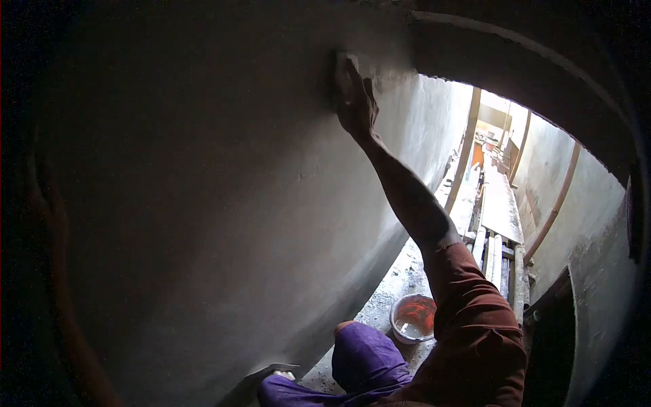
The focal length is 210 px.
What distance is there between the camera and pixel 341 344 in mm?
554

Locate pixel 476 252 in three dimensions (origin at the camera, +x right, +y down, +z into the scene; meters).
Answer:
(0.961, 0.265, 1.038)

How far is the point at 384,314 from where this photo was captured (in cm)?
89.6

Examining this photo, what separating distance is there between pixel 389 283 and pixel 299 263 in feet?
2.247

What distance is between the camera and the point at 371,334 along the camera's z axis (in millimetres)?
580

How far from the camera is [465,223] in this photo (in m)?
1.364

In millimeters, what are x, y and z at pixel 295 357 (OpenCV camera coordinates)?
(-139, 729, 840)

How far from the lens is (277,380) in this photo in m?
0.504

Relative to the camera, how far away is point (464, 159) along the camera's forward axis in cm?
107.4

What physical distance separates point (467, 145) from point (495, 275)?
0.788 m

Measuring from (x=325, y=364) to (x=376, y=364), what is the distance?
14.14 inches

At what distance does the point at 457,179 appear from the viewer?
1.120 metres

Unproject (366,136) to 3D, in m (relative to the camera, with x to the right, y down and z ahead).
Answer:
(0.091, -0.155, 0.417)

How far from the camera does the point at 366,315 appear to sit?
91.0 cm

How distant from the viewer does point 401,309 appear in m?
0.833
